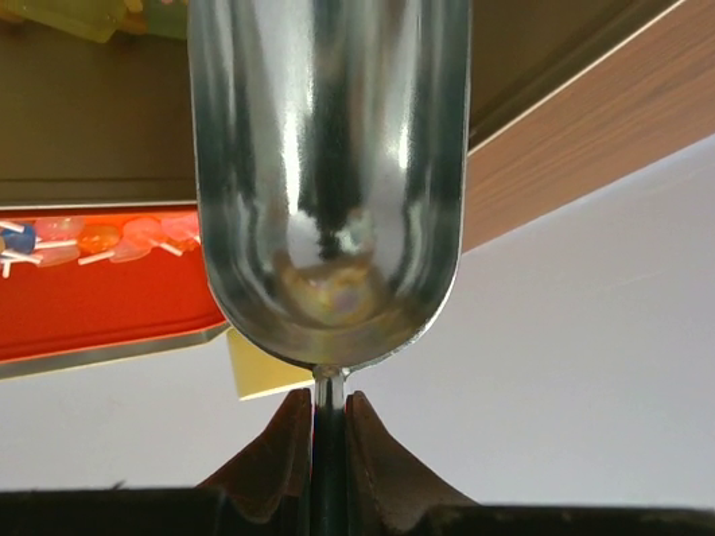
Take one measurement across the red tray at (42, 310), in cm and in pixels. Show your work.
Physical span: about 4.6 cm
Opposite edges: (50, 269), (59, 353)
Span in the image = sqrt((59 - 50)^2 + (353 - 269)^2) = 84 px
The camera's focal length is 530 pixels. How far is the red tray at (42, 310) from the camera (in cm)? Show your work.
Distance from the camera = focal length * physical span / span in the image = 530 * 4.6 / 84 = 29.0 cm
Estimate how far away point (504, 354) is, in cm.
58.4
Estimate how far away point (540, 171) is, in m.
0.381
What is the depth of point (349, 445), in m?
0.102
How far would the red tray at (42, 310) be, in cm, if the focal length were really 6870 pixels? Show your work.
Distance from the camera = focal length * physical span / span in the image = 6870 * 4.6 / 84 = 376.2 cm
